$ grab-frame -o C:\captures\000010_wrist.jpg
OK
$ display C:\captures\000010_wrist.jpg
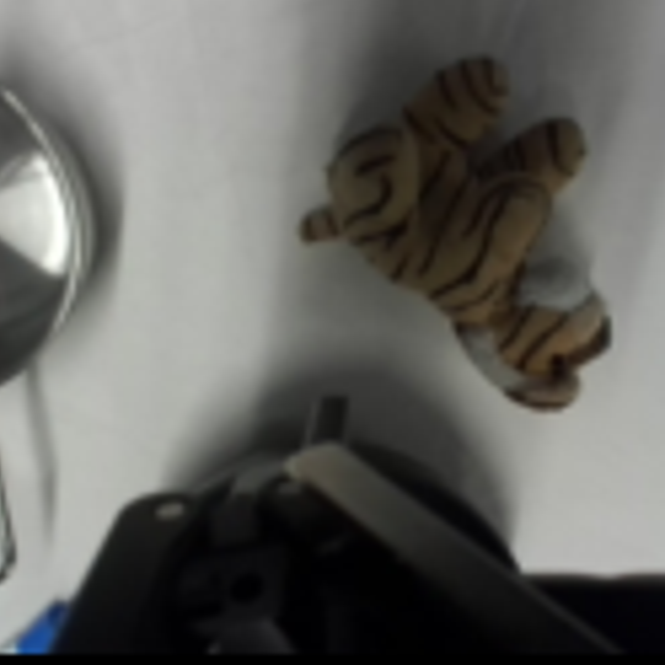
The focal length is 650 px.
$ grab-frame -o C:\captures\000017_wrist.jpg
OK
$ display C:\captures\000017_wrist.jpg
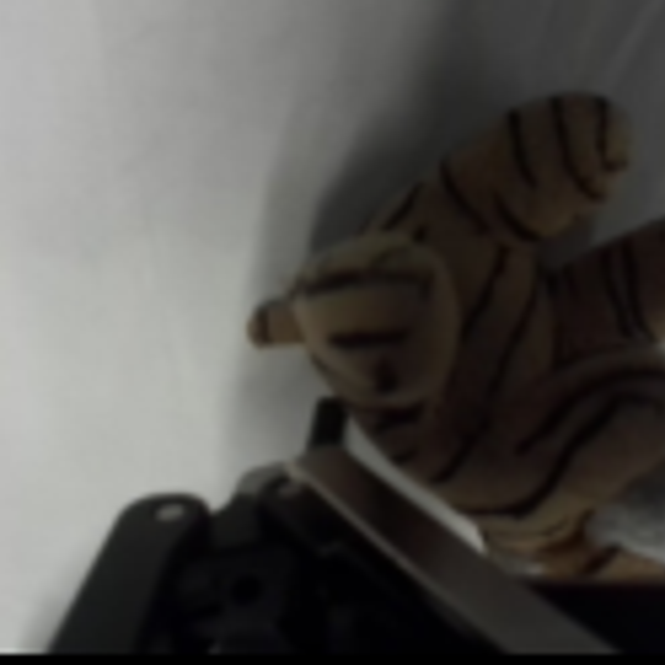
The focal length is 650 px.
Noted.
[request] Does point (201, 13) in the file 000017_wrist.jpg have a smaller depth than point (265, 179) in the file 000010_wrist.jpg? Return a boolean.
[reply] true
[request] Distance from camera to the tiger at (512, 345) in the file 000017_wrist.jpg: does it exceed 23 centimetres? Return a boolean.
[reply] false
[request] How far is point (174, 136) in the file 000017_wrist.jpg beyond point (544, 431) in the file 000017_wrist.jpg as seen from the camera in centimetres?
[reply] 4.6 centimetres
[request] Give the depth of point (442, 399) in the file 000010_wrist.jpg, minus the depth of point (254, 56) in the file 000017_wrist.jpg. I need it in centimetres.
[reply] 14.8 centimetres
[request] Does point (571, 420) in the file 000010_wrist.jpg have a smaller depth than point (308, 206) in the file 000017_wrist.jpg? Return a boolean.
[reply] false
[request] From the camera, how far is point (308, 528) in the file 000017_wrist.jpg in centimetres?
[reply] 9.9 centimetres
